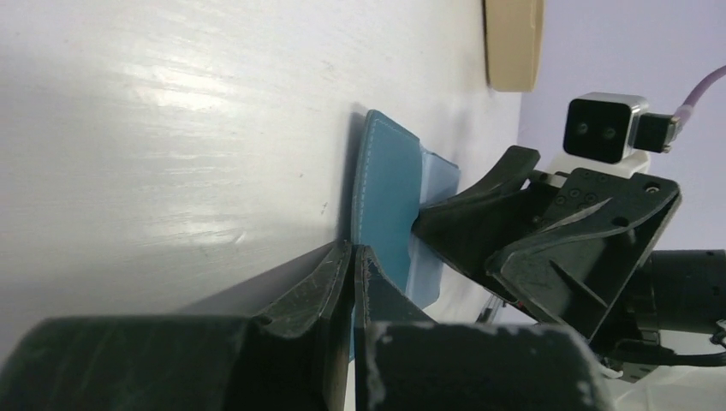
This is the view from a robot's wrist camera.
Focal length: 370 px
the point at column 602, row 38 range from camera	0.65 m
the point at column 464, row 214 range from camera	0.22 m
the point at column 33, row 304 range from camera	0.06 m
the point at column 631, row 366 range from camera	0.29 m
